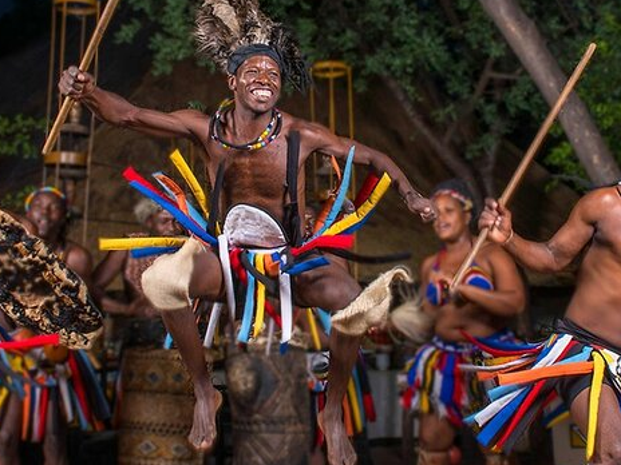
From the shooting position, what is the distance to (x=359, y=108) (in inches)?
429

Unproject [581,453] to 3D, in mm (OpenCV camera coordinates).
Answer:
(1877, 1535, 8497)

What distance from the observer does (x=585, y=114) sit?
24.8ft

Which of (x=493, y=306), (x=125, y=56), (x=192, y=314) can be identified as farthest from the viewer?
(x=125, y=56)

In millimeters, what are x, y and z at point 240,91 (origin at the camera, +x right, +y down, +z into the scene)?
(-229, -461, 4070)

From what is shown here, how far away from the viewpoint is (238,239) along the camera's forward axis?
4.09m

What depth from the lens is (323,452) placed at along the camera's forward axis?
26.6ft

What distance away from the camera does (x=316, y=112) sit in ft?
34.5

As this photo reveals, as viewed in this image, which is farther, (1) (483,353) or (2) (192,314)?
(1) (483,353)

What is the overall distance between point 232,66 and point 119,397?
3635mm

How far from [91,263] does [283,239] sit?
3.72m

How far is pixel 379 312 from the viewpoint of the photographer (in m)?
3.87

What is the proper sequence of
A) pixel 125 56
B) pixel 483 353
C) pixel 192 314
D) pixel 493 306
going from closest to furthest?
pixel 192 314
pixel 483 353
pixel 493 306
pixel 125 56

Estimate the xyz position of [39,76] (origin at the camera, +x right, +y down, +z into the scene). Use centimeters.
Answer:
(-268, -154, 1243)

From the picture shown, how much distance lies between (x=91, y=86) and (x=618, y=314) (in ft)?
7.59

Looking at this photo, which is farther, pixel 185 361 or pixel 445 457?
pixel 445 457

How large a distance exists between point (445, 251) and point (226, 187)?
3.15 metres

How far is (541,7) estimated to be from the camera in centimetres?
1025

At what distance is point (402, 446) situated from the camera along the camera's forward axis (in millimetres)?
12441

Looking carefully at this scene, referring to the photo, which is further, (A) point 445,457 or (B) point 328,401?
(A) point 445,457

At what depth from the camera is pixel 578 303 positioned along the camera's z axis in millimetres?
5048

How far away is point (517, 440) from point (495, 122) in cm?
569

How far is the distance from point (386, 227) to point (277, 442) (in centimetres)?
429
